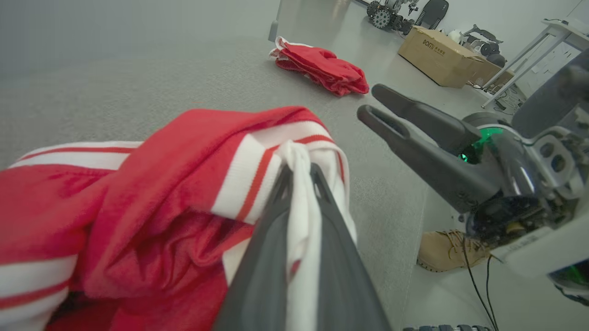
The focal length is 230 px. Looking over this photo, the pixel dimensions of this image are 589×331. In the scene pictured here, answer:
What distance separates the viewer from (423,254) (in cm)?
66.0

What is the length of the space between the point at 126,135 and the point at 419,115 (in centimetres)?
25.6

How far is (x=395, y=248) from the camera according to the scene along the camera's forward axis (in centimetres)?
24.8

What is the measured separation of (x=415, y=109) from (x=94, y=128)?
280mm

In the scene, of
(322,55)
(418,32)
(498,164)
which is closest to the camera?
(498,164)

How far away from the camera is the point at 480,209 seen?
0.11 meters

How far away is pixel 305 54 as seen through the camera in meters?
0.39

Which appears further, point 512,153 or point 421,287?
point 421,287

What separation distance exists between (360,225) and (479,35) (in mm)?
3218

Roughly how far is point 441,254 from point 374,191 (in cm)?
56.9

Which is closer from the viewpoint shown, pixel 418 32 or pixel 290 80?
pixel 290 80

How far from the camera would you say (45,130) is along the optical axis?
0.19m

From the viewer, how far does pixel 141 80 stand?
0.918ft

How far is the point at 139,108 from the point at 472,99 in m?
2.53

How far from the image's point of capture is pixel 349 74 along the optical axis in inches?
15.41

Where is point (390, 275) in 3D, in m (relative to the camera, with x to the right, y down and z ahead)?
(0.098, 0.121, 0.226)

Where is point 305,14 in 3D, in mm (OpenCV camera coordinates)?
(119, -1501, 2342)

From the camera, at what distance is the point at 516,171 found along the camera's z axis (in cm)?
11.1

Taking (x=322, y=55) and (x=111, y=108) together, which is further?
(x=322, y=55)

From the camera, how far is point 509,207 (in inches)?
4.09

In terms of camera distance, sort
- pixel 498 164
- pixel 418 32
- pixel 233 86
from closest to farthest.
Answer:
pixel 498 164 < pixel 233 86 < pixel 418 32

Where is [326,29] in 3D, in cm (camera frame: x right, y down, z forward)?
(31.2, -126.8, 220.3)

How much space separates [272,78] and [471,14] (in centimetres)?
376.9
